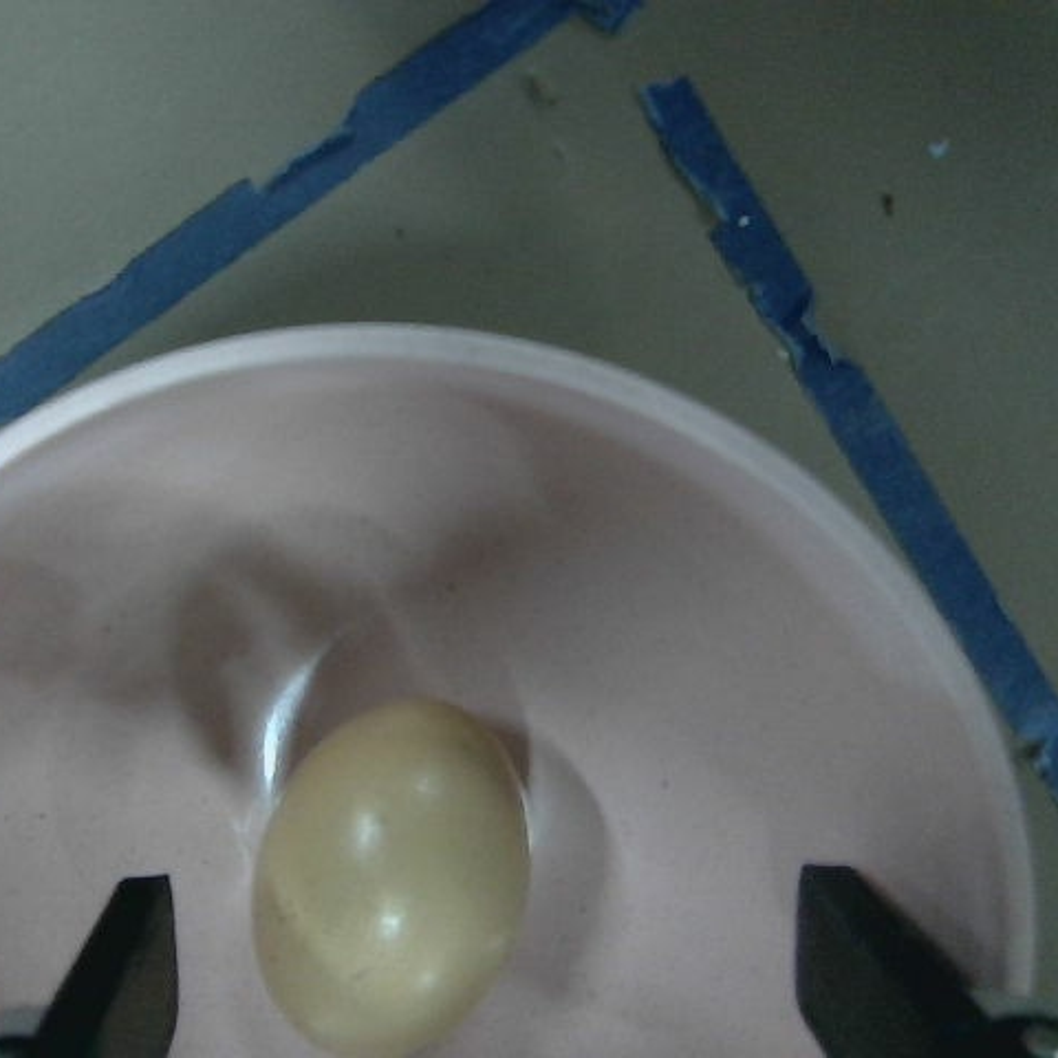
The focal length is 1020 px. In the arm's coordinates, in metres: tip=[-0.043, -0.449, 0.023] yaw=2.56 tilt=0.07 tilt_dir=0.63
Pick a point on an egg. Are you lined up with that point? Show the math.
Egg: pixel (395, 847)
Where the gripper would land: (477, 898)
Gap right in the picture ≈ -0.012 m
Gap up in the picture ≈ 0.013 m
Picture right, in the arm's axes = (cos(yaw), sin(yaw)) = (cos(2.56), sin(2.56)) = (-0.836, 0.549)
Picture up, in the arm's axes = (-sin(yaw), cos(yaw)) = (-0.549, -0.836)
Move = gap right × picture right + gap up × picture up = -0.012 × (-0.836, 0.549) + 0.013 × (-0.549, -0.836) = (0.003, -0.017) m
Target = tip + move = (-0.043, -0.449) + (0.003, -0.017) = (-0.040, -0.466) m
Distance to move = √(0.003² + (-0.017)²) = 0.017 m
Lined up (within 0.02 m)? 0.017 < 0.02, so yes
